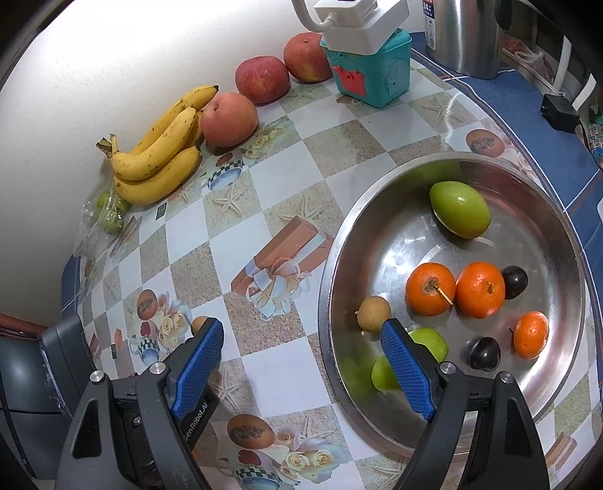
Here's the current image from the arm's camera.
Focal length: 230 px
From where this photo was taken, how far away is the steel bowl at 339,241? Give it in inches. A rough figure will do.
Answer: 6 in.
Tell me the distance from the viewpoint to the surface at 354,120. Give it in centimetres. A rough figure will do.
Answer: 21 cm.
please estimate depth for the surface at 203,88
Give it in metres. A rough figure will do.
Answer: 0.23 m.
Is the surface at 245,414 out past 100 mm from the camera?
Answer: Yes.
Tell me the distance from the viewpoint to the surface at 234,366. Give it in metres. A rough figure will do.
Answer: 0.19 m.
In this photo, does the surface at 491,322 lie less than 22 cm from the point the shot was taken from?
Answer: Yes.
